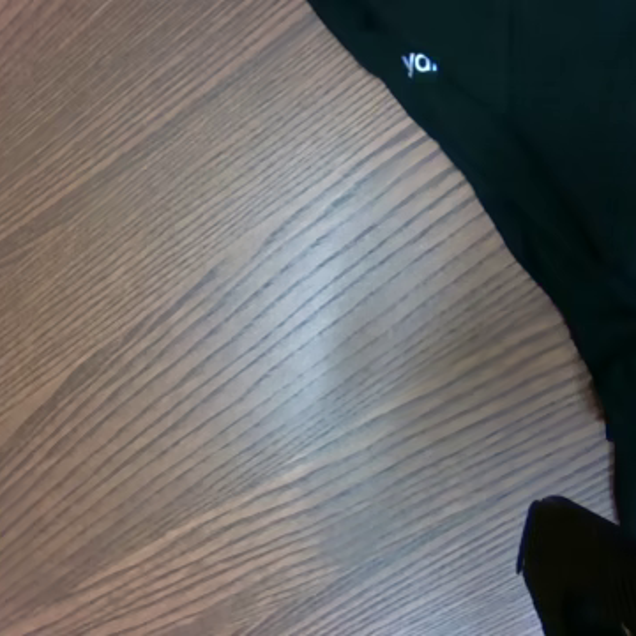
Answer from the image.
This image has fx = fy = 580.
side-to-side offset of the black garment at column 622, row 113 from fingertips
17.1 cm right
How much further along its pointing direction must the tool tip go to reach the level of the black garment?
21.1 cm
